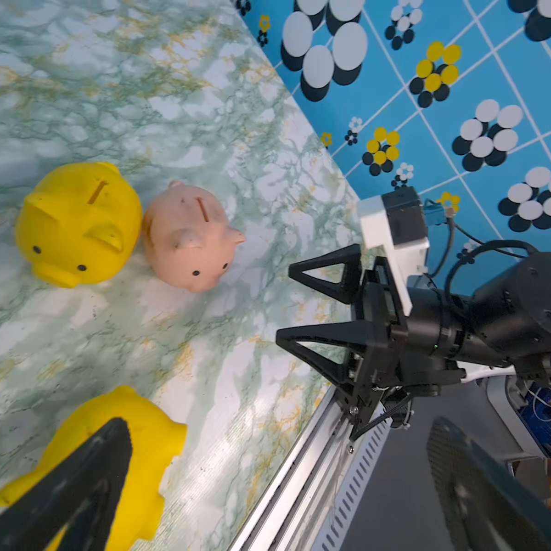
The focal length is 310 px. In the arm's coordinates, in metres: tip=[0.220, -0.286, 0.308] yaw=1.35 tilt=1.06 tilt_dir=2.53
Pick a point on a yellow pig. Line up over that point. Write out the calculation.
Yellow pig: pixel (79, 219)
Where the gripper would land: (112, 429)
Offset right in the image ≈ -0.075 m
Offset up in the image ≈ 0.153 m
Image right, in the arm's axes = (cos(yaw), sin(yaw)) = (cos(1.35), sin(1.35)) = (0.219, 0.976)
Image up, in the arm's axes = (-sin(yaw), cos(yaw)) = (-0.976, 0.219)
Move = offset right * image right + offset up * image up = -0.075 * (0.219, 0.976) + 0.153 * (-0.976, 0.219) = (-0.166, -0.040) m
Target = tip + move = (0.220, -0.286) + (-0.166, -0.040) = (0.054, -0.326) m
Length of the move = sqrt((-0.166)^2 + (-0.040)^2) = 0.171 m
Already lined up (within 0.02 m)? 0.171 >= 0.02, so no
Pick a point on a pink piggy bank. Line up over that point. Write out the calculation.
Pink piggy bank: pixel (192, 242)
Where the gripper would land: (112, 429)
Offset right in the image ≈ 0.023 m
Offset up in the image ≈ 0.158 m
Image right, in the arm's axes = (cos(yaw), sin(yaw)) = (cos(1.35), sin(1.35)) = (0.219, 0.976)
Image up, in the arm's axes = (-sin(yaw), cos(yaw)) = (-0.976, 0.219)
Move = offset right * image right + offset up * image up = 0.023 * (0.219, 0.976) + 0.158 * (-0.976, 0.219) = (-0.149, 0.057) m
Target = tip + move = (0.220, -0.286) + (-0.149, 0.057) = (0.071, -0.229) m
Length of the move = sqrt((-0.149)^2 + 0.057^2) = 0.160 m
Already lined up (within 0.02 m)? 0.160 >= 0.02, so no
